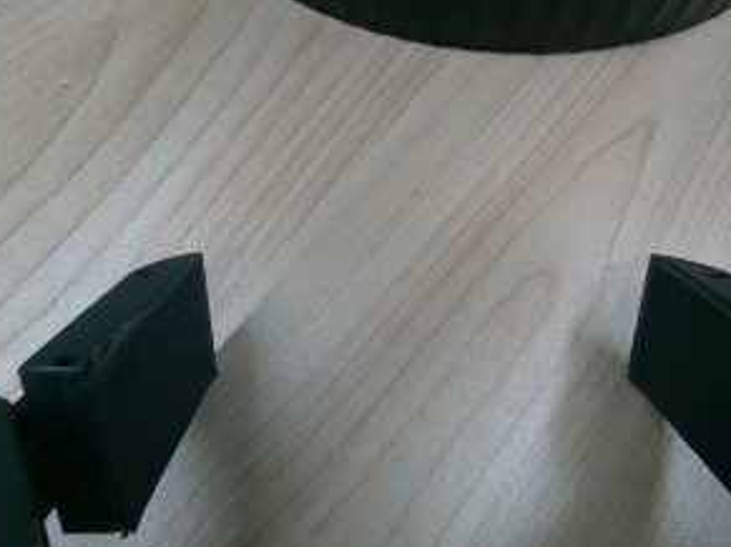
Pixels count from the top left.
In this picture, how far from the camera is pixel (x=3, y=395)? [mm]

103 mm

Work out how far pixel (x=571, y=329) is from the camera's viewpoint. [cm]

10.6 cm

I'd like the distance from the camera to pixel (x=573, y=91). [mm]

135 mm

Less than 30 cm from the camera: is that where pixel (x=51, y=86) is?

Yes

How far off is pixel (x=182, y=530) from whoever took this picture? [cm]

9.1 cm

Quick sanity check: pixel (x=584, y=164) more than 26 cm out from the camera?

No

